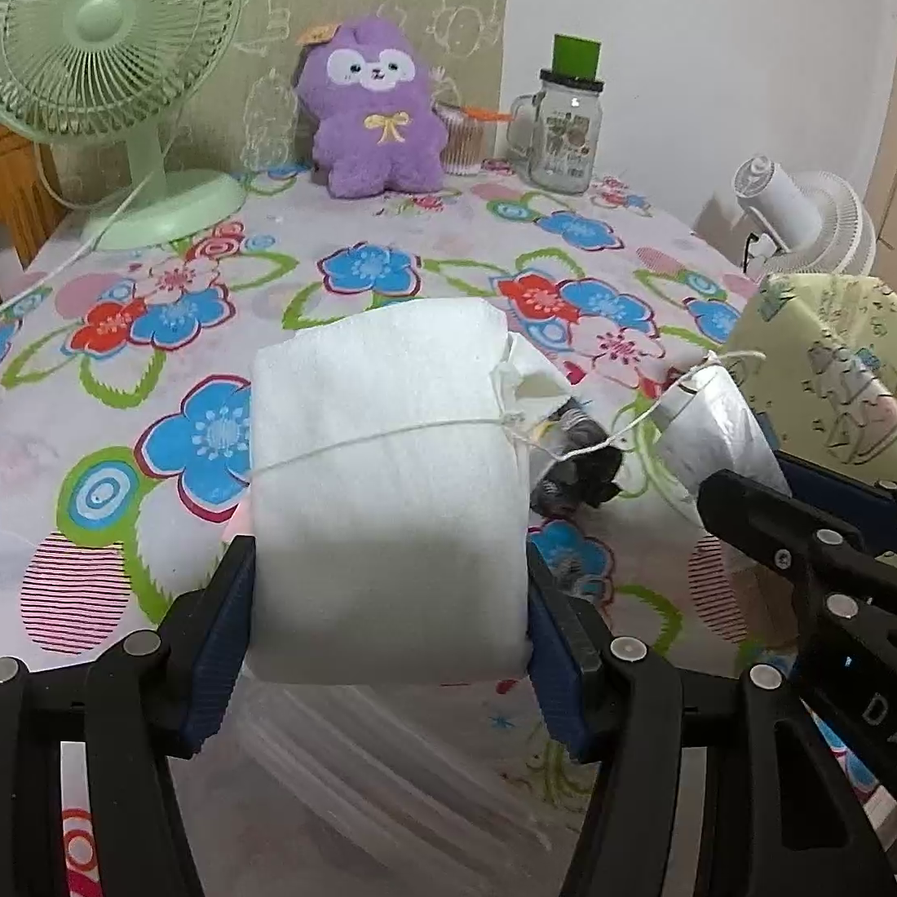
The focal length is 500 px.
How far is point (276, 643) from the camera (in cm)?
9.9
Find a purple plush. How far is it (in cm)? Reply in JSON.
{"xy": [382, 132], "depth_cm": 42.2}
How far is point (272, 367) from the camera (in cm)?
12.3
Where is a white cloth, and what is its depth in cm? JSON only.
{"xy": [391, 519], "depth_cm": 10.0}
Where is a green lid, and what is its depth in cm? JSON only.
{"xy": [576, 55], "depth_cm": 39.2}
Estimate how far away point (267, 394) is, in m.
0.122
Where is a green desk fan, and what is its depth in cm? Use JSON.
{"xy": [96, 37], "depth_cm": 22.5}
